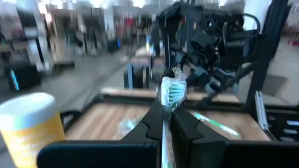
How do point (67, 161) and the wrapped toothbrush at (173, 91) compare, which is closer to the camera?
Point (67, 161), it seems.
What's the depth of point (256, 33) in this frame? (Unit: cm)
Looks like 35.7 cm.
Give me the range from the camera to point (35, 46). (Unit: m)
3.684 m or so.
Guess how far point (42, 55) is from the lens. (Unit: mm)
I'd estimate 3824 mm.
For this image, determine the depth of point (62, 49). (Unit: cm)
Somewhere near 443.6 cm.
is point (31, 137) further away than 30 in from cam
No.
